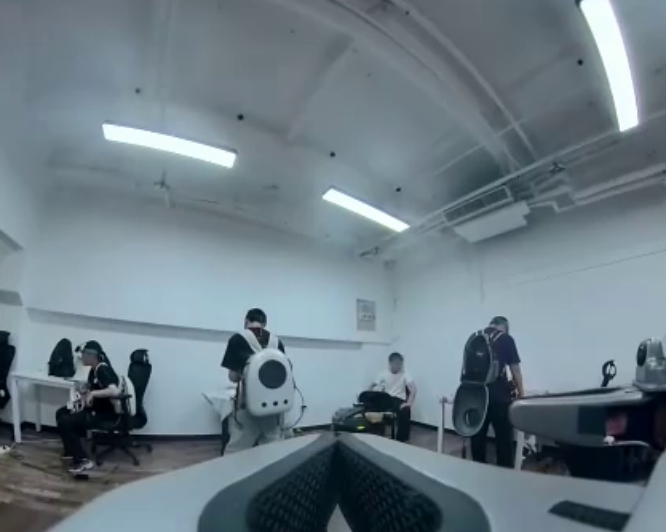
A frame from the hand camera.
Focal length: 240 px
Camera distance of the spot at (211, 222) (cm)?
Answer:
Roughly 362.1 cm.
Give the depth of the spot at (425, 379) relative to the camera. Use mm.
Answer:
Around 3887 mm.
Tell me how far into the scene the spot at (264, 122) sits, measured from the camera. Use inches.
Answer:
I'd say 102.8 in.
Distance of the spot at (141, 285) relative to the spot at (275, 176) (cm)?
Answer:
That's roughly 240.4 cm.
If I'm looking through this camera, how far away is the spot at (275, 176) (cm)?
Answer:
It's about 336.5 cm away.
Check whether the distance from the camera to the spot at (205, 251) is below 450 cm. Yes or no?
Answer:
yes
